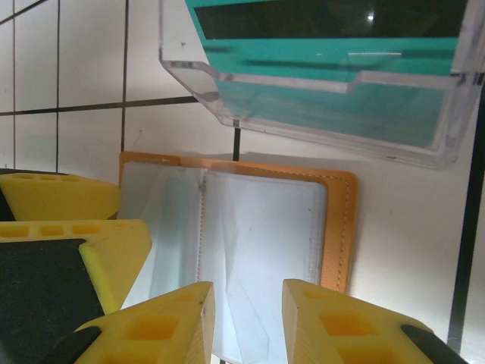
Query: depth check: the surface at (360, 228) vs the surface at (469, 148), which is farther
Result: The surface at (360, 228)
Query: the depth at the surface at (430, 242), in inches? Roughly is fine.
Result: Approx. 4 inches
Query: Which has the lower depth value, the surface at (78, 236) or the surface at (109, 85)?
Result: The surface at (78, 236)
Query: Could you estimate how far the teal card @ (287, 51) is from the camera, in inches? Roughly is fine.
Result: Approx. 4 inches
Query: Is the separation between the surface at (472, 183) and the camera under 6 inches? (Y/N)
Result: Y
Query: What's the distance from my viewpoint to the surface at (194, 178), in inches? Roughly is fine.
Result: Approx. 6 inches
